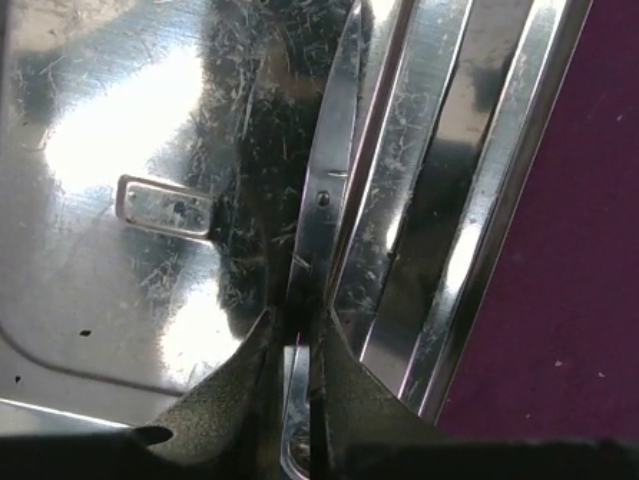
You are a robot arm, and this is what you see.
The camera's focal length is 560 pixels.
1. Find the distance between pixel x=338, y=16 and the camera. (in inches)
5.0 inches.
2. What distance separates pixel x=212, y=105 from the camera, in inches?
5.2 inches.
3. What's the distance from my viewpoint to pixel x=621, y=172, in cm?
14.0 centimetres.
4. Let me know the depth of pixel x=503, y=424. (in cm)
16.8 centimetres.
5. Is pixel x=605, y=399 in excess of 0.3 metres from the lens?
No.
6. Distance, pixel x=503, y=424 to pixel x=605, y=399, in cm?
3.1 centimetres.
